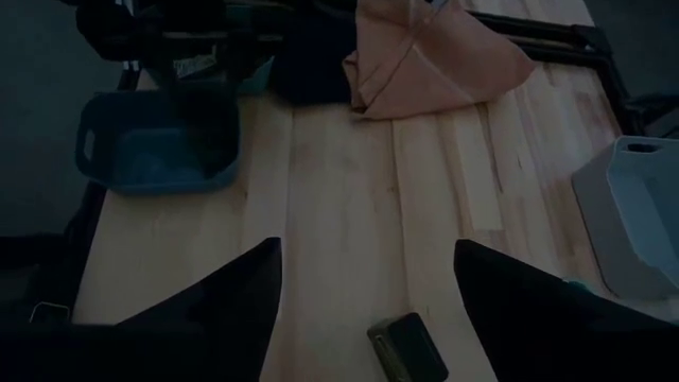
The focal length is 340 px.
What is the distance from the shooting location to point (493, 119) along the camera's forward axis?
51.6cm

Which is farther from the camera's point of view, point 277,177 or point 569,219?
point 569,219

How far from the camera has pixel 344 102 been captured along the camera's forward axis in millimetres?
481

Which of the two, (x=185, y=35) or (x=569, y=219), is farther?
(x=569, y=219)

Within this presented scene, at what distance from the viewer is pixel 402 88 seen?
471 mm

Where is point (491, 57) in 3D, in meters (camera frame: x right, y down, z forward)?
(0.209, -0.188, 0.479)

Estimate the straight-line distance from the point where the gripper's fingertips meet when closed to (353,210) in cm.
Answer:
30.8

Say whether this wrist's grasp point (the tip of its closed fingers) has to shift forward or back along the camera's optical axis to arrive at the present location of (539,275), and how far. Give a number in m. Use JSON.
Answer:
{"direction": "back", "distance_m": 0.030}

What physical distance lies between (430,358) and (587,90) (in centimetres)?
54.9

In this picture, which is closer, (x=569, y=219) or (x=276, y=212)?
(x=276, y=212)

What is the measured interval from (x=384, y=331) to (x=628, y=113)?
55.3 cm

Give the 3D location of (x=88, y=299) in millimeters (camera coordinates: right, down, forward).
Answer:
(-247, 104, 332)

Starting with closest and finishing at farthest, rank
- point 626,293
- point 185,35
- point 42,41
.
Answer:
point 185,35 → point 626,293 → point 42,41

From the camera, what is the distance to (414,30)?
47.1cm

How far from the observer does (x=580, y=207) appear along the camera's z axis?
1.546ft

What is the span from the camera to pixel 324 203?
0.414 metres

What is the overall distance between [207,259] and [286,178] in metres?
0.128

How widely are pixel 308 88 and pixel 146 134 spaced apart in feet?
0.685

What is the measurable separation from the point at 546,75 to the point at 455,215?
33.5cm

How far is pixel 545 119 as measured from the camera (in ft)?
1.755

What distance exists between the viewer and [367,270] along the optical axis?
39.0 cm

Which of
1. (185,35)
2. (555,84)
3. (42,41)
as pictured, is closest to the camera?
(185,35)

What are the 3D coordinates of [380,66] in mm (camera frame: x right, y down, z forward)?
(52, -171, 466)

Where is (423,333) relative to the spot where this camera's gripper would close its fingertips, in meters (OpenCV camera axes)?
(0.058, 0.100, 0.181)

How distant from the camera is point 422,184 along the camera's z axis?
0.449 metres

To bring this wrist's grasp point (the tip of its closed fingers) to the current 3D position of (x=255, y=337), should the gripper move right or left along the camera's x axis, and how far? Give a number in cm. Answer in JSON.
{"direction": "left", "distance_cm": 3.1}

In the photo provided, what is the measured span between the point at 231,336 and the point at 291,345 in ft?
1.004
